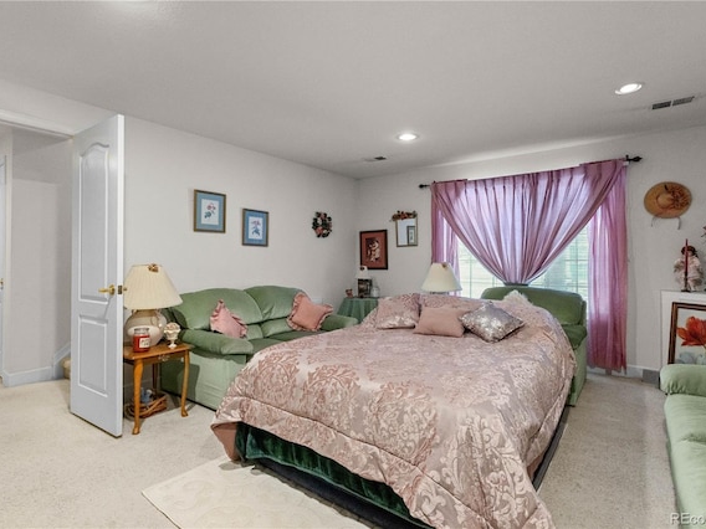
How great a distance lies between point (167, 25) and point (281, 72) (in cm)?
72

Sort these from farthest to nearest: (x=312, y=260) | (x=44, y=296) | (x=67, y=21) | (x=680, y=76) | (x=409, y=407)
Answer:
(x=312, y=260), (x=44, y=296), (x=680, y=76), (x=67, y=21), (x=409, y=407)

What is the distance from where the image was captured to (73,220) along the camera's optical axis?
9.55 feet

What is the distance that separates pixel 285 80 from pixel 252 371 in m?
1.98

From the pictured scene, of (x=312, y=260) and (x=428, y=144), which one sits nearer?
(x=428, y=144)

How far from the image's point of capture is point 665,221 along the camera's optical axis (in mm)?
3653

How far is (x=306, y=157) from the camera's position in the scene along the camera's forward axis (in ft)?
15.1

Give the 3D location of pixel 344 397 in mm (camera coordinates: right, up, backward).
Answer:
(-39, -653, -1820)

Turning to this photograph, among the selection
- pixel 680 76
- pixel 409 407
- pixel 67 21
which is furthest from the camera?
pixel 680 76

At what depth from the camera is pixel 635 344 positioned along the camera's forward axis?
12.5 ft

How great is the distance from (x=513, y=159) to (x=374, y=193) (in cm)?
200

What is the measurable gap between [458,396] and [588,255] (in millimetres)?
3270

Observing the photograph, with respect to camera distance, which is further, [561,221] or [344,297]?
[344,297]

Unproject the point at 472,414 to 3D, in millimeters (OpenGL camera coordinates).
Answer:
(483, -603, -1498)

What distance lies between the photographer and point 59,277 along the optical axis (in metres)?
3.80

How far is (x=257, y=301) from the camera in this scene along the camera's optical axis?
4.05 metres

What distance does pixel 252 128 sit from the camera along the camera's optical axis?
3608 millimetres

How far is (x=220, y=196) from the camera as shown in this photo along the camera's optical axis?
13.2 feet

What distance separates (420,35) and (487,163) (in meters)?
2.87

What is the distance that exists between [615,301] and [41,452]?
4.92 m

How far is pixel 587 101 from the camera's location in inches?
115

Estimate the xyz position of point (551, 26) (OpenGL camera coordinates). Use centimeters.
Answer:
(107, 128, -201)
